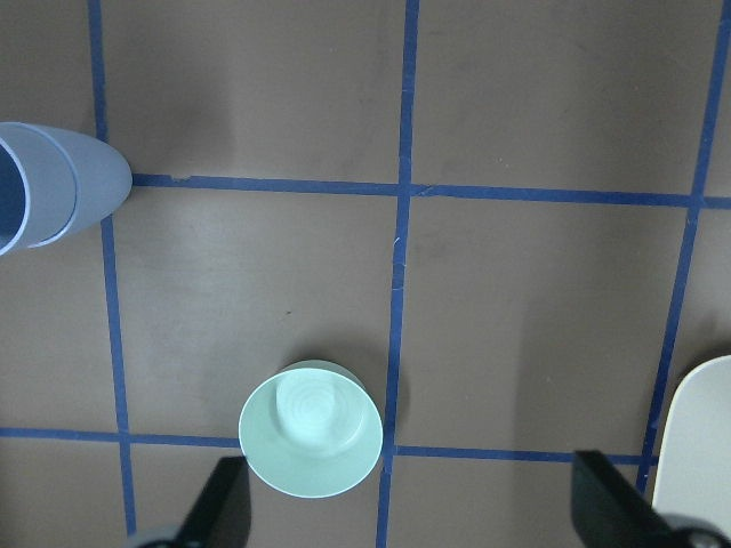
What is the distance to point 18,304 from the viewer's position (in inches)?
17.84

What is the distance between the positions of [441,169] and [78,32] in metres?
0.298

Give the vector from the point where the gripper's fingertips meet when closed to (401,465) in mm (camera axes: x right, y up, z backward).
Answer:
(19, -116, -325)

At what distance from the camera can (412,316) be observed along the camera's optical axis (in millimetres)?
451

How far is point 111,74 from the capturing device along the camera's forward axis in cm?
41.0

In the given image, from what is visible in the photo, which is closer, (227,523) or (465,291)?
(227,523)

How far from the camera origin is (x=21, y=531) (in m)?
0.508

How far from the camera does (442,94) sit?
408mm

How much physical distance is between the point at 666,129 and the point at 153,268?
0.427 metres

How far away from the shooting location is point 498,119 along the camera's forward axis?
0.411m

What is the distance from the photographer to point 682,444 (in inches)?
18.33

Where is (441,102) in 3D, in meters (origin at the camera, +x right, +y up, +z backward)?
(0.057, 0.134, -0.409)

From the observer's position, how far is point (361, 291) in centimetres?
44.6

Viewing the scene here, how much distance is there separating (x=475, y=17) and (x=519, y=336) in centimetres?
25.6

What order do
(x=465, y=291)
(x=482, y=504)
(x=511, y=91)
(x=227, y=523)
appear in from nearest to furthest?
1. (x=227, y=523)
2. (x=511, y=91)
3. (x=465, y=291)
4. (x=482, y=504)

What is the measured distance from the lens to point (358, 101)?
1.344ft

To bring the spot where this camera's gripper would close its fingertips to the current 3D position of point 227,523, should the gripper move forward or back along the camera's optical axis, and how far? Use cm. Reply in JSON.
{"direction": "back", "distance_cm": 3.6}

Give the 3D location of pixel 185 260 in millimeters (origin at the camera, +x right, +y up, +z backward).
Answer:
(-151, 13, -442)

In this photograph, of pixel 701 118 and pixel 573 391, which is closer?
pixel 701 118

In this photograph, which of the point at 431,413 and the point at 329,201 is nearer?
the point at 329,201

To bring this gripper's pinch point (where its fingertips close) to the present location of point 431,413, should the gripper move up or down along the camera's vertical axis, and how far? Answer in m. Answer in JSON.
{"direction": "down", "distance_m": 0.065}

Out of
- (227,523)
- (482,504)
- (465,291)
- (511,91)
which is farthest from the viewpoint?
(482,504)

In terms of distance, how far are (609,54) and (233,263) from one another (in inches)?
13.23

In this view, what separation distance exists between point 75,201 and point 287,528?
35.1cm

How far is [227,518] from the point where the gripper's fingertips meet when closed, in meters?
0.058

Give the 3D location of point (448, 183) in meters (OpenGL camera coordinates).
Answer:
(0.065, 0.074, -0.424)

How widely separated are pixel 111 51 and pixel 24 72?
0.072 meters
